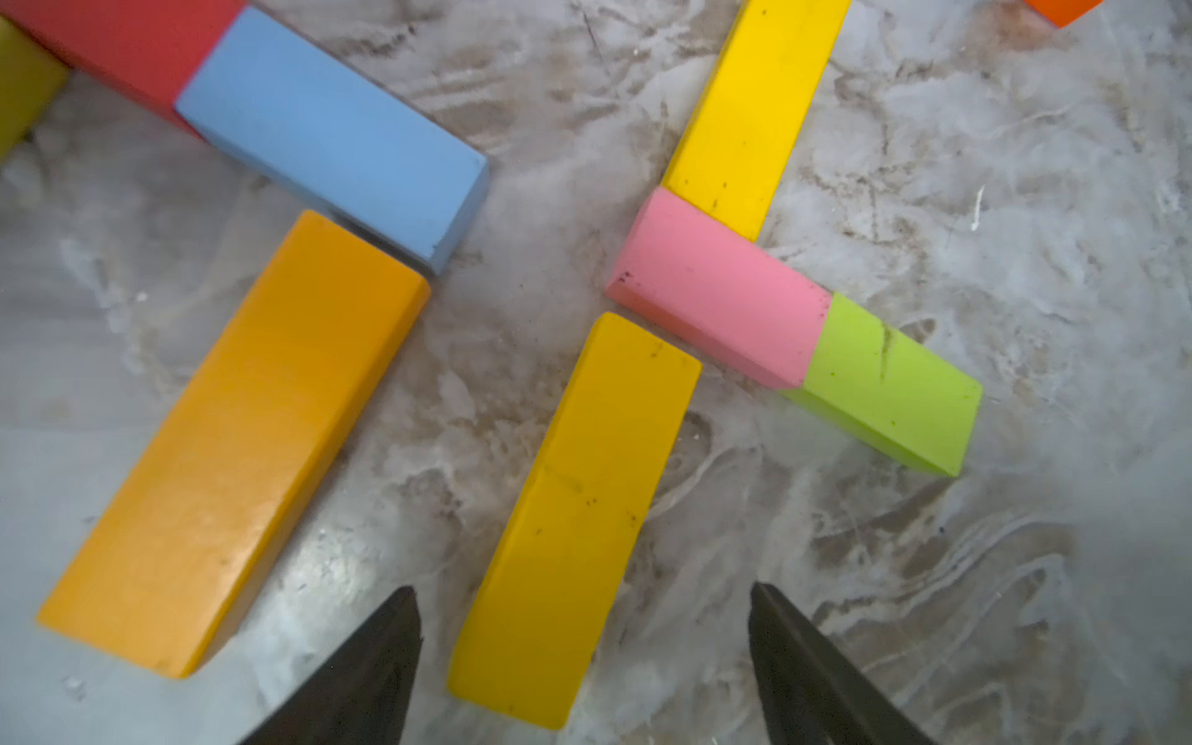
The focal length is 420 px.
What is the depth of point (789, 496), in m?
0.130
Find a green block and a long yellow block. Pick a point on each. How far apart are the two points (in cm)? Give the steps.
Green block: at (879, 383), depth ≈ 12.2 cm
Long yellow block: at (730, 159), depth ≈ 11.7 cm
Difference across the image ≈ 7.4 cm
Depth difference = 12.2 − 11.7 = 0.5 cm
Total distance = √(difference across the image² + depth difference²) = √(7.4² + 0.5²) = 7.4 cm
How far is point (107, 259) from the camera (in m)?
0.097
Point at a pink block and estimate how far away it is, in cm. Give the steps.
Location: (693, 277)
Edge pixels: (627, 237), (816, 346)
Size in pixels = √((816 − 627)² + (346 − 237)²) = 218 px
Real size ≈ 6.1 cm
Distance from the camera = focal length × real size ÷ size in pixels = 420 × 6.1 ÷ 218 = 11.8 cm
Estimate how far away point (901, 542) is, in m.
0.137
